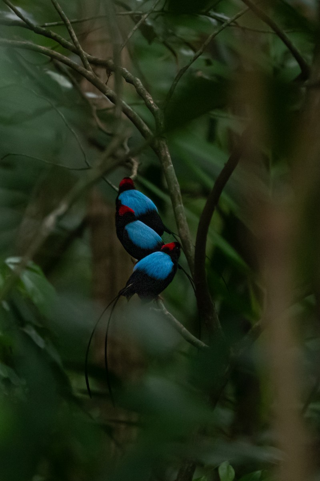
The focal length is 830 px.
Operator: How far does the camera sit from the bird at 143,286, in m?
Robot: 0.854 m, roughly.
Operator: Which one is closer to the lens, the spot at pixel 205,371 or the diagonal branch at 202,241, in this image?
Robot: The spot at pixel 205,371 sits closer.
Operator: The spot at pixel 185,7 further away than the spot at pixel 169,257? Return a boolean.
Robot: False
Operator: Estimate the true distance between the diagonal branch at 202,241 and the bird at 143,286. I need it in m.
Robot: ~0.146 m
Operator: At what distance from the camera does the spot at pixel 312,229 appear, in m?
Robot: I'd say 0.587 m.
